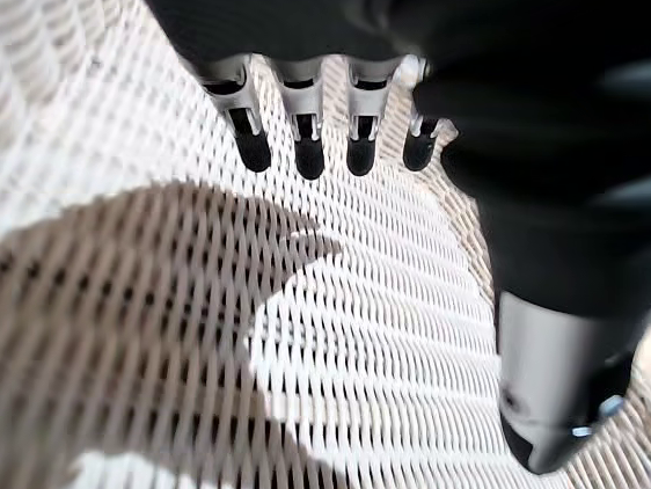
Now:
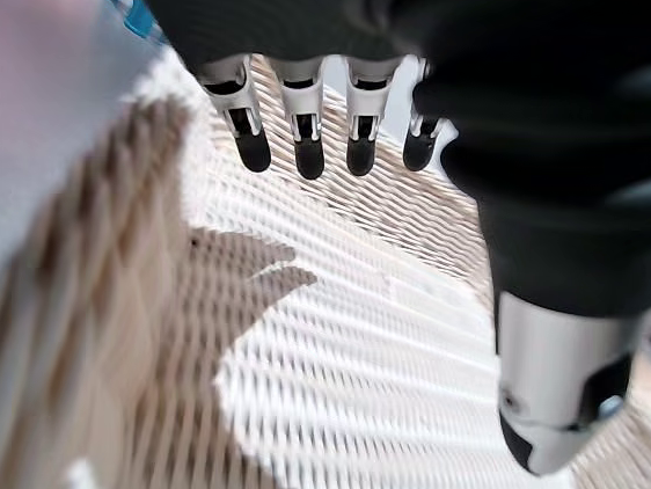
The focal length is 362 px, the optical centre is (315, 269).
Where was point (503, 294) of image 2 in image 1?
on the gripper
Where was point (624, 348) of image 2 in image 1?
on the gripper
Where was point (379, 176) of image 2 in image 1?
hidden
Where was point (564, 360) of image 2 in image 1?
on the gripper
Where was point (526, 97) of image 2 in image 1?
on the gripper
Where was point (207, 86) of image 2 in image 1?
on the gripper
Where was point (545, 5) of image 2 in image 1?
on the gripper
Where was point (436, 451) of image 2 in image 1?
[371, 299]
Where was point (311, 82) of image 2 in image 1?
on the gripper
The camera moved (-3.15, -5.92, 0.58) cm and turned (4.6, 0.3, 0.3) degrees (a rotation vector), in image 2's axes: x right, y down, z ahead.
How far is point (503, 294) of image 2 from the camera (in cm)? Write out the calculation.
Same point in image 1: it moves with the camera, so can't triangulate
Depth by eye ≈ 6.6 cm
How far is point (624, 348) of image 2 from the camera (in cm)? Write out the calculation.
Same point in image 1: it moves with the camera, so can't triangulate
Depth by eye ≈ 5.9 cm
